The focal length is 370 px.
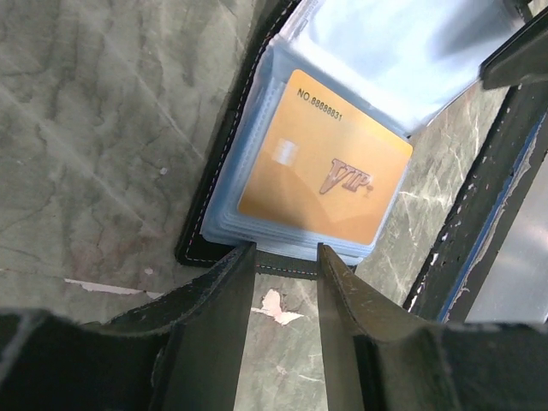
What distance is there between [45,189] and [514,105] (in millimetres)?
301

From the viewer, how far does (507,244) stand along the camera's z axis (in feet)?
1.146

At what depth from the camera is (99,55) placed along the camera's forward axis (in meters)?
0.103

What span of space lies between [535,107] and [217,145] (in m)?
0.287

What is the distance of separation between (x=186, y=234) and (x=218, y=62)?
0.198 feet

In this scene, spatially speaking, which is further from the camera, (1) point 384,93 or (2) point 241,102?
(1) point 384,93

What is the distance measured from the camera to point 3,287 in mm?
108

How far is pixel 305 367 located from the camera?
0.212m

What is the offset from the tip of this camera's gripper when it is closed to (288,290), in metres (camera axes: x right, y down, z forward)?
(0.003, 0.023, 0.032)

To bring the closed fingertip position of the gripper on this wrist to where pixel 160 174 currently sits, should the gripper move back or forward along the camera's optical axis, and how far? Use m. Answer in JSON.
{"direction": "back", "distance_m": 0.025}

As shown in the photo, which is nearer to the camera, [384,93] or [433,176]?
[384,93]

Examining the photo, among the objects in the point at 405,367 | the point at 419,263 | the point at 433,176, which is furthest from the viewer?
the point at 419,263

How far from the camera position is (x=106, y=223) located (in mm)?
119

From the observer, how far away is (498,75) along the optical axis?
0.133 m

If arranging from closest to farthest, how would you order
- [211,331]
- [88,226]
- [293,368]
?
1. [211,331]
2. [88,226]
3. [293,368]

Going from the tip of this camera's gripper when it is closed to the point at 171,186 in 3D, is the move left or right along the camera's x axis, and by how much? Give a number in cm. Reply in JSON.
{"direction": "left", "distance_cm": 3.8}

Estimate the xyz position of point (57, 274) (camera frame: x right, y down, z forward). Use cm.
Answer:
(-6.5, 2.1, 11.5)

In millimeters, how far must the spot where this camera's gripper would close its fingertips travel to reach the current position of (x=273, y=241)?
5

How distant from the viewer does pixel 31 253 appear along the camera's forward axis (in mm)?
109

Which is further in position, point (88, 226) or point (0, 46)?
point (88, 226)

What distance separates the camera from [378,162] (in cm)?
16.1

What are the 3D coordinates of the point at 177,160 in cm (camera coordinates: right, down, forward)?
(-3.2, -1.5, 12.6)

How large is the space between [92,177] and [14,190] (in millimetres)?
19

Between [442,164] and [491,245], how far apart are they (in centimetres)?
13.5

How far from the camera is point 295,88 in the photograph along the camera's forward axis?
0.128 m

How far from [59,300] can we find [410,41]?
16.0 centimetres

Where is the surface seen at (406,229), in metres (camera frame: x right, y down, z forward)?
(0.084, 0.015, 0.230)
